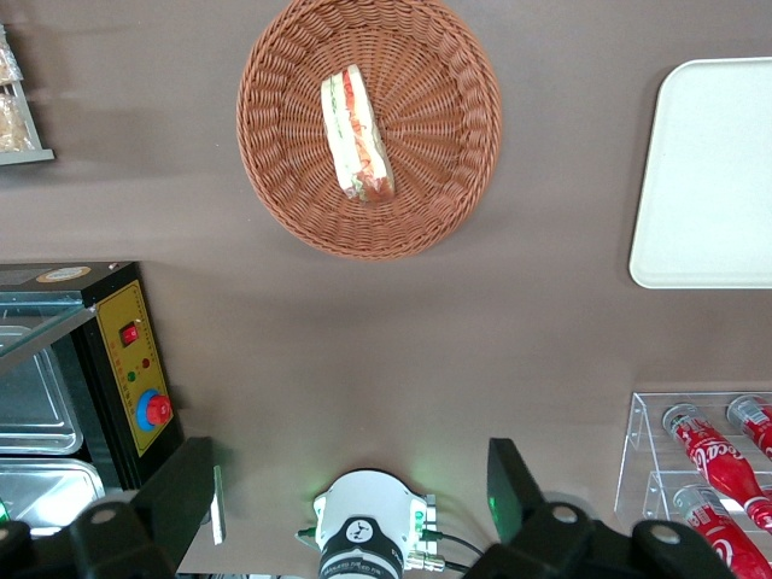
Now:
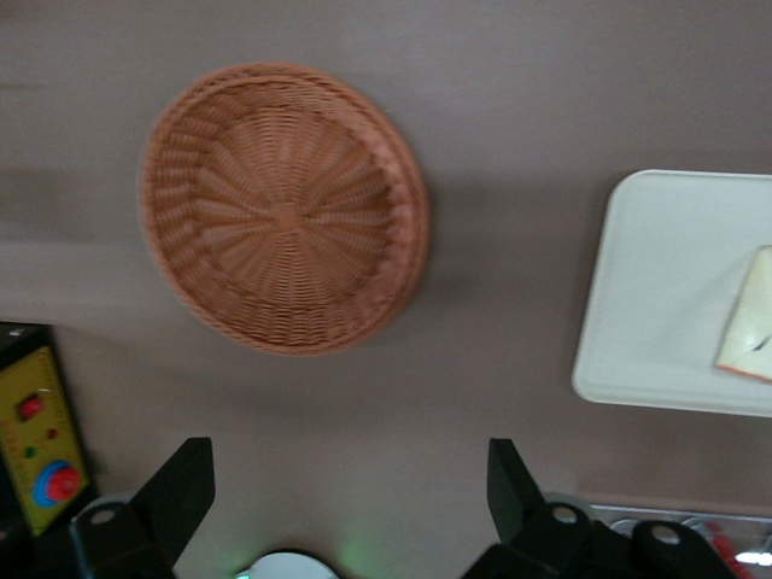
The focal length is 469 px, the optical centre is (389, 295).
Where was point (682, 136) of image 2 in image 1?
[724, 26]
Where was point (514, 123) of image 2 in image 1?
[571, 28]
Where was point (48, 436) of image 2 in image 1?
[144, 364]
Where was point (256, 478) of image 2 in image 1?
[333, 398]
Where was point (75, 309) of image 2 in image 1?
[162, 243]
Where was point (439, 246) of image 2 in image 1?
[504, 151]
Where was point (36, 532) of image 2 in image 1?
[139, 454]
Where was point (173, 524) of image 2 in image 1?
on the gripper
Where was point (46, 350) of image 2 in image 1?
[137, 284]
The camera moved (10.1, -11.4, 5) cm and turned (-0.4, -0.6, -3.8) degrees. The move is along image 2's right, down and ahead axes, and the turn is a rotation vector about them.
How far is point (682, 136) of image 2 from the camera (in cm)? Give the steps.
In image 1: (724, 26)
Lens distortion: small
Without the rotation = (724, 26) rotated by (0.4, 0.6, 3.8) degrees = (750, 43)
Parallax in y = 43 − 136 = -93 px
Pixels from centre = 43 − 295 = -252 px
Depth = (focal length × move down − pixels from centre × move ahead) / parallax = (469 × (-11.4) − (-252) × 5) / (-93) = (-5346.6 − (-1260)) / (-93) = -4086.6 / (-93) = 43.9 cm
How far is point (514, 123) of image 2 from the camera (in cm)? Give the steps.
In image 1: (571, 28)
Lens distortion: small
Without the rotation = (571, 28) rotated by (0.4, 0.6, 3.8) degrees = (595, 35)
Parallax in y = 35 − 123 = -88 px
Pixels from centre = 35 − 295 = -260 px
Depth = (focal length × move down − pixels from centre × move ahead) / parallax = (469 × (-11.4) − (-260) × 5) / (-88) = (-5346.6 − (-1300)) / (-88) = -4046.6 / (-88) = 46.0 cm
